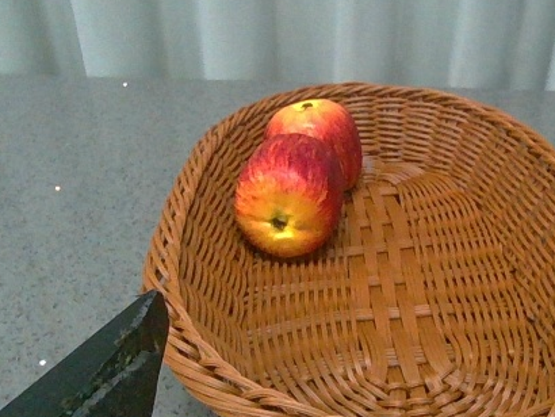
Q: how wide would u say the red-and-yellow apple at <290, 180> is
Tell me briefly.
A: A grasp on the red-and-yellow apple at <290, 180> requires a jaw opening of about 2.5 in.
